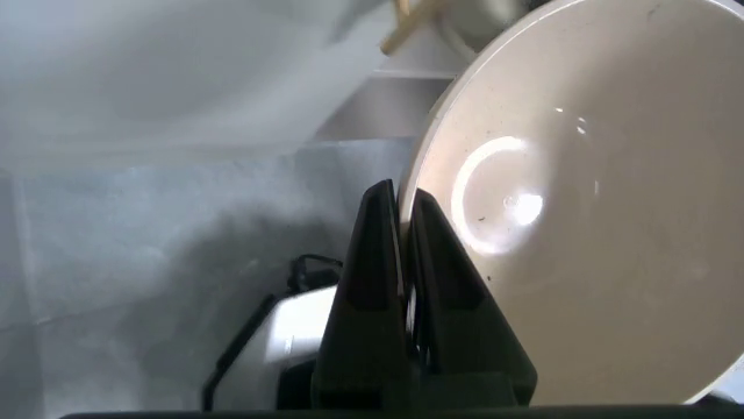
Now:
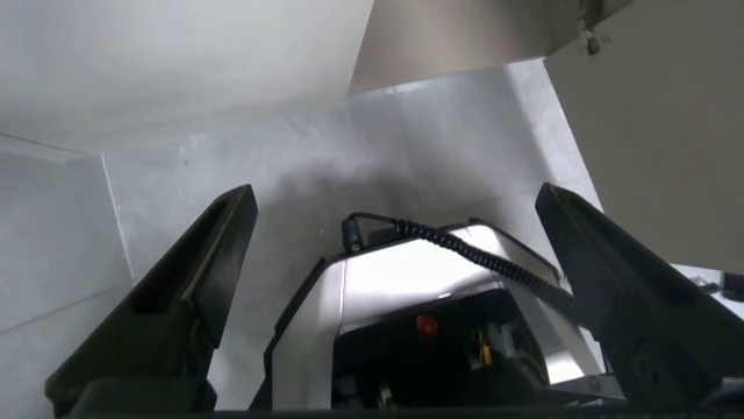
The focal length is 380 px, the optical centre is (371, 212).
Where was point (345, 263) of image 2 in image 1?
[293, 301]
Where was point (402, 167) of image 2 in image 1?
[338, 213]
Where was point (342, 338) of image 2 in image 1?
[286, 373]
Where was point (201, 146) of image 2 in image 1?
[139, 176]
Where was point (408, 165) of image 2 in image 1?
[343, 212]
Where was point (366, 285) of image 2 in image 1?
[313, 322]
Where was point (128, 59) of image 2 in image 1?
[152, 104]
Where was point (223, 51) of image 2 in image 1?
[233, 107]
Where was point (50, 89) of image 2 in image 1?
[60, 119]
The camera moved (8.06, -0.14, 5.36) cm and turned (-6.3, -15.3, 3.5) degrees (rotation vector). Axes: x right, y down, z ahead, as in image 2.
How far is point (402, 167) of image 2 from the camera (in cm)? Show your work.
Match in image 1: (338, 213)
Lens distortion: small
Without the rotation = (338, 213) rotated by (6.3, 15.3, -3.5) degrees = (439, 169)
Parallax in x = 439 - 402 = 37 px
Pixels from centre = 439 - 371 = 68 px
Depth = (focal length × move right - pixels from centre × move ahead) / parallax = (380 × 8.06 - 68 × 5.36) / 37 = (3062.8 - 364.48) / 37 = 2698.32 / 37 = 72.9 cm
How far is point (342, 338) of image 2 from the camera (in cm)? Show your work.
Match in image 1: (286, 373)
Lens distortion: small
Without the rotation = (286, 373) rotated by (6.3, 15.3, -3.5) degrees = (398, 325)
Parallax in x = 398 - 342 = 56 px
Pixels from centre = 398 - 371 = 27 px
Depth = (focal length × move right - pixels from centre × move ahead) / parallax = (380 × 8.06 - 27 × 5.36) / 56 = (3062.8 - 144.72) / 56 = 2918.08 / 56 = 52.1 cm
